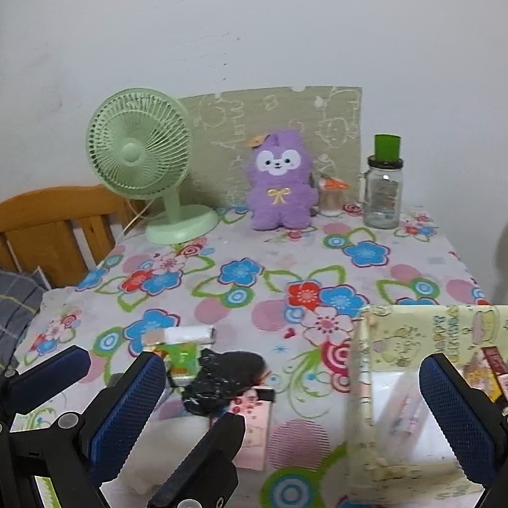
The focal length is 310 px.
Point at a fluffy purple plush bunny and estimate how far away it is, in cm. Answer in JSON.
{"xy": [281, 197], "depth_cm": 59.5}
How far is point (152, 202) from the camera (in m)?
0.750
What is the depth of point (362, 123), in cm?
62.8
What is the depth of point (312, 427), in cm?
27.1
